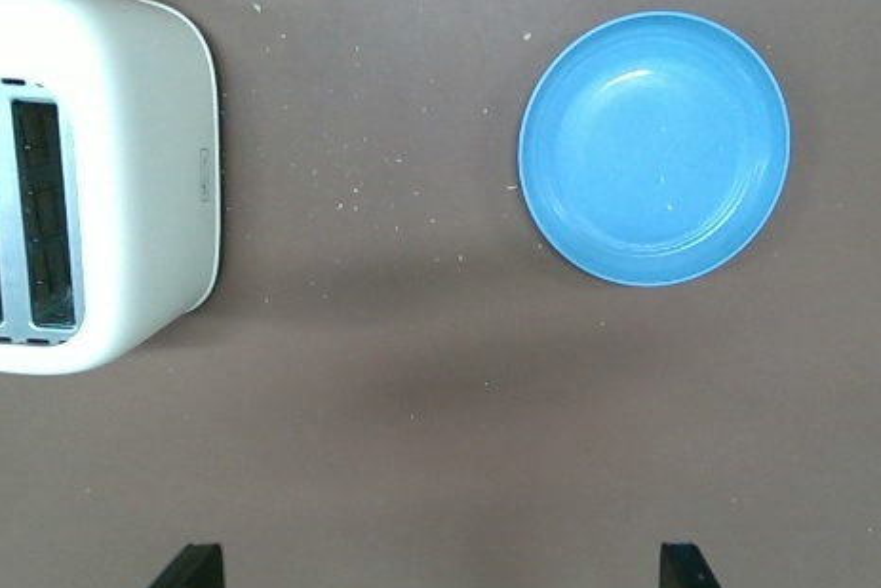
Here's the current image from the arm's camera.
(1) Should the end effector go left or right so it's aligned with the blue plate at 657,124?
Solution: right
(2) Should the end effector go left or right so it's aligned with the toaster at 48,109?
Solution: left
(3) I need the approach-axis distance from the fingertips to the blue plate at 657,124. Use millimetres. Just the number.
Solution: 399
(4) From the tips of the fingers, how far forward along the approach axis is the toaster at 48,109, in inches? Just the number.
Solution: 10.2
